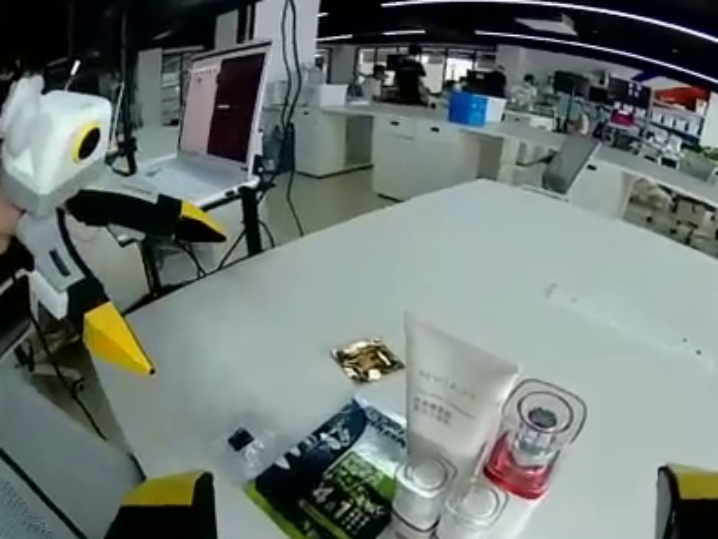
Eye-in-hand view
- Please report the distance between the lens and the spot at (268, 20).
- The spot at (268, 20) appears at a camera distance of 368.5 centimetres.
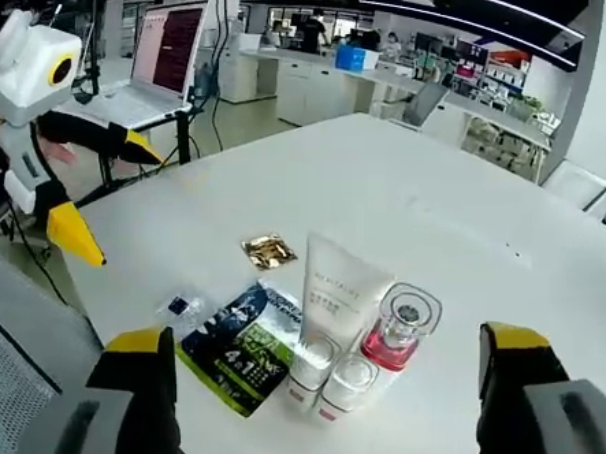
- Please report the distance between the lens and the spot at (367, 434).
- The spot at (367, 434) appears at a camera distance of 22.7 centimetres.
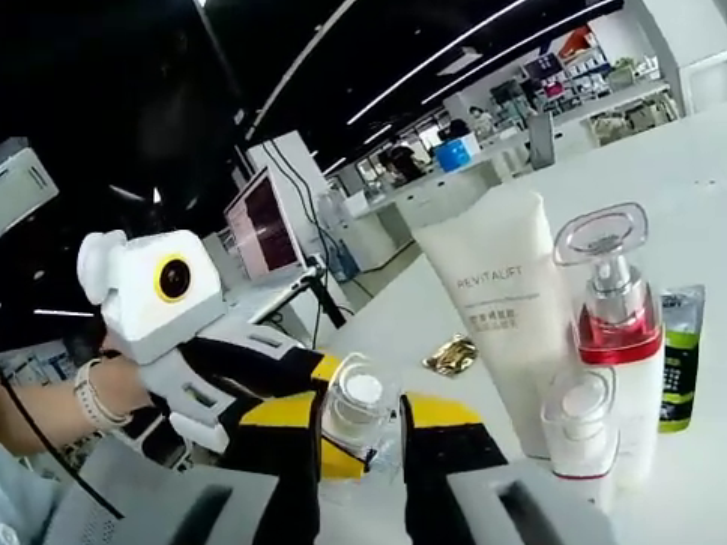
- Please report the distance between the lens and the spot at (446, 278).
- The spot at (446, 278) appears at a camera distance of 13.7 centimetres.
